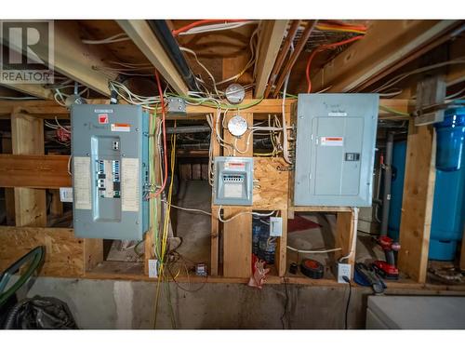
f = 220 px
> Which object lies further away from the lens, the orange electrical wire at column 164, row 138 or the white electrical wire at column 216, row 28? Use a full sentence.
For the orange electrical wire at column 164, row 138 versus the white electrical wire at column 216, row 28, the deeper object is the orange electrical wire.
